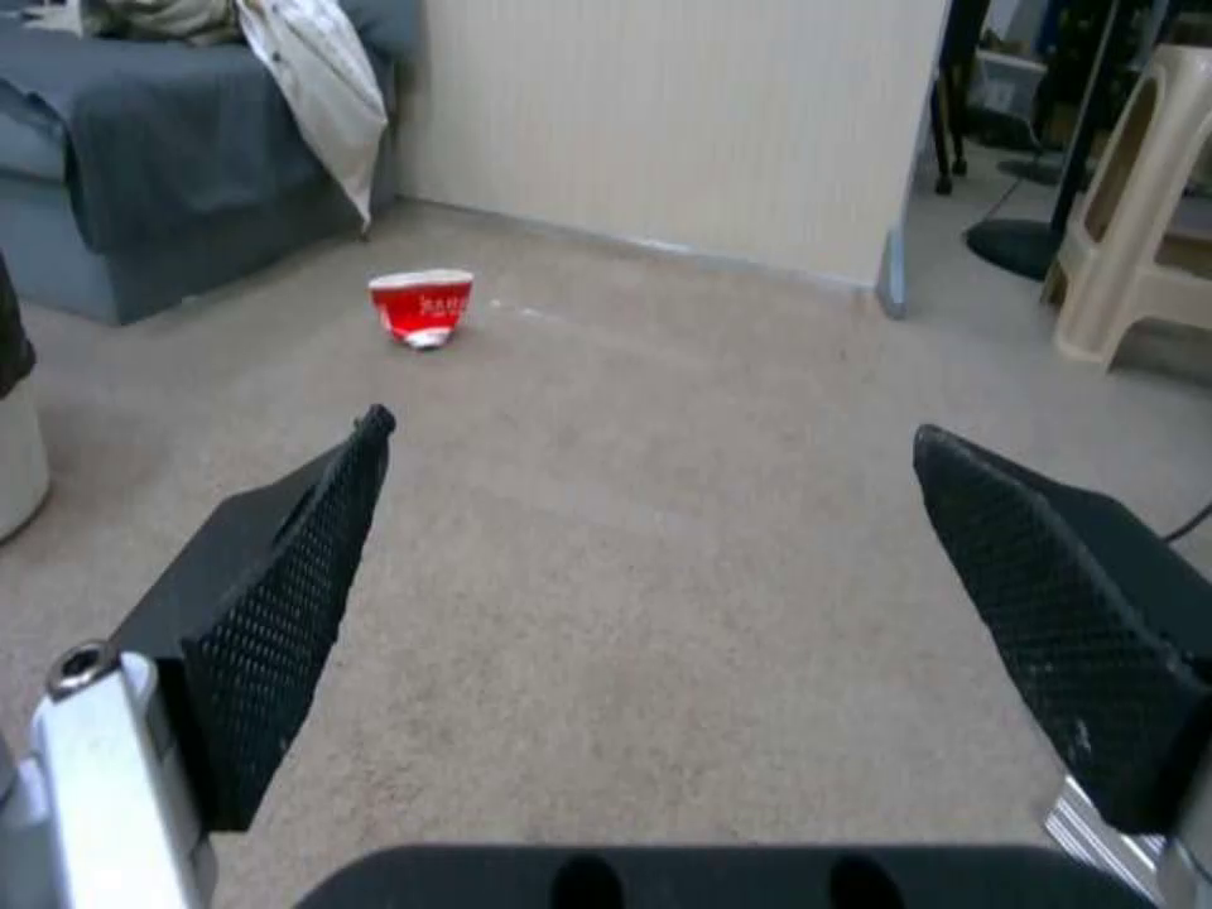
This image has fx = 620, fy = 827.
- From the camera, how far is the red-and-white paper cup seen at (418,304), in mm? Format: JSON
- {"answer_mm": 954}
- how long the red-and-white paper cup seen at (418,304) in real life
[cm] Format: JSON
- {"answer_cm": 13.4}
